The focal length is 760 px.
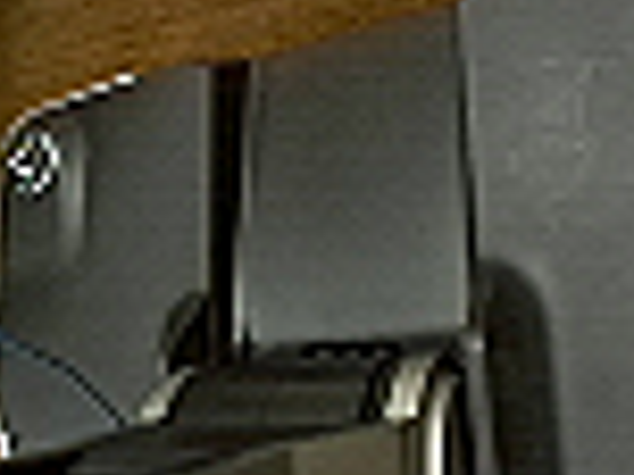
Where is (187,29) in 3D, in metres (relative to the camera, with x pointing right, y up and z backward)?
(-0.132, 0.214, -0.775)

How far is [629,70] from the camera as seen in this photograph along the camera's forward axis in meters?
0.42

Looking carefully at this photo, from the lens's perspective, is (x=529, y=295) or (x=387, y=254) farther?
(x=387, y=254)

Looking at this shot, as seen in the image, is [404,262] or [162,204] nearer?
[404,262]

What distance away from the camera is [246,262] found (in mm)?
556

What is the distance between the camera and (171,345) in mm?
526

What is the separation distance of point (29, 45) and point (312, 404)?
0.70 meters

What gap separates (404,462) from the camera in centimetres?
34.1

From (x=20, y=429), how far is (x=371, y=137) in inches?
14.08

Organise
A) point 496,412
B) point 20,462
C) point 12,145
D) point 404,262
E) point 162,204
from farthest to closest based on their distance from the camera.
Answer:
point 12,145, point 162,204, point 404,262, point 496,412, point 20,462

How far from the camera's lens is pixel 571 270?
416mm

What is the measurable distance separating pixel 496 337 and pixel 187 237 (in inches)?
9.30

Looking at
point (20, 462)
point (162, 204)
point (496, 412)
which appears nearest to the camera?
point (20, 462)

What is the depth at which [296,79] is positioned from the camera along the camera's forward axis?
1.910 feet

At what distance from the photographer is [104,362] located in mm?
560

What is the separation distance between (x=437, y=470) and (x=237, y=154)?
12.11 inches

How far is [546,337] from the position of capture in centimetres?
41.3

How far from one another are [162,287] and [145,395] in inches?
3.08

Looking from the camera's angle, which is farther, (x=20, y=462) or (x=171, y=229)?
(x=171, y=229)

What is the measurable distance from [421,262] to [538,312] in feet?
0.31

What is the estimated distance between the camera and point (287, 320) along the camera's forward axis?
52.9 cm

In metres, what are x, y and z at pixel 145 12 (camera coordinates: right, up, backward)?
(-0.187, 0.247, -0.829)

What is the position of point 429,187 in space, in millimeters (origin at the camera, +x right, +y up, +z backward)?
(75, 33, -501)
